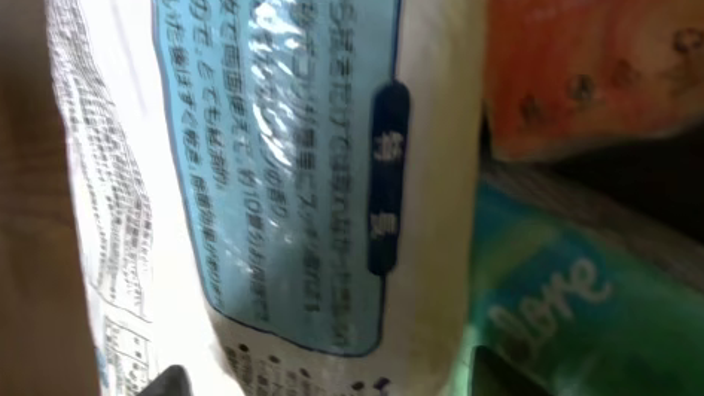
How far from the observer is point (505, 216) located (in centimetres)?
9.4

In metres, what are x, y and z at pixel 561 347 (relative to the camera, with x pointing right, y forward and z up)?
(0.036, 0.085, -0.026)

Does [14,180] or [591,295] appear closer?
[591,295]

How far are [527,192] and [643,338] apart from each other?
0.033 meters

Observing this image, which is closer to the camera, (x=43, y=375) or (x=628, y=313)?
(x=628, y=313)

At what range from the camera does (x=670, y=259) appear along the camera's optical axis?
3.36 inches

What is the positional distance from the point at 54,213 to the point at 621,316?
300mm

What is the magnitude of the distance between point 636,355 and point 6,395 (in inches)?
18.31

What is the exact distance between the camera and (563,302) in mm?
86

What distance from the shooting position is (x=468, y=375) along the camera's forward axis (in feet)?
0.315

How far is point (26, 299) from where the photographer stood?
32.1 cm

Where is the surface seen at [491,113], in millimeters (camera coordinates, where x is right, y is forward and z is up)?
(26, 92, 15)

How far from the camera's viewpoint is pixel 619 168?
0.106 metres

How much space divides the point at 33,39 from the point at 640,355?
325 millimetres

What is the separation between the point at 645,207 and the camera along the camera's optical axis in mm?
104

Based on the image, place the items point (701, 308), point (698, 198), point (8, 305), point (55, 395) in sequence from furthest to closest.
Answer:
point (8, 305) > point (55, 395) > point (698, 198) > point (701, 308)

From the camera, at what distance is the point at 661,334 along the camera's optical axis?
0.255 ft

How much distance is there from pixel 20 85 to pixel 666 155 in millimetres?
338

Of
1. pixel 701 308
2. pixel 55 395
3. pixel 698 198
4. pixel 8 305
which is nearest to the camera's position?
pixel 701 308

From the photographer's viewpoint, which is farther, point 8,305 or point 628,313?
point 8,305

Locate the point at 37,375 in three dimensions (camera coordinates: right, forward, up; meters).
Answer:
(-0.227, 0.325, -0.128)

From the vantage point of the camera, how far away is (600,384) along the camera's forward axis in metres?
0.082
